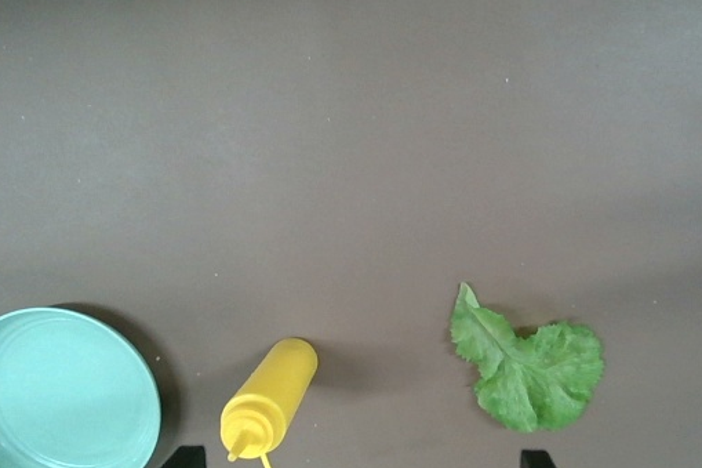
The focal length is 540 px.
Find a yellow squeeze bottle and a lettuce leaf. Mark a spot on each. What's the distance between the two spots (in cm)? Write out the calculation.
Yellow squeeze bottle: pixel (257, 416), depth ~ 37.7 cm
Lettuce leaf: pixel (539, 378), depth ~ 51.2 cm
Gap across the image ~ 23.4 cm
Depth gap = 51.2 - 37.7 = 13.5 cm
Total distance = sqrt(gap across the image**2 + depth gap**2) = sqrt(23.4**2 + 13.5**2) = 27.0 cm
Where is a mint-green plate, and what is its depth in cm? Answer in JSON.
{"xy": [58, 395], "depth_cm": 53.1}
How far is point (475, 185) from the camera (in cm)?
48.2
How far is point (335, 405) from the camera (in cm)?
53.0
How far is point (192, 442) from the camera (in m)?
0.543
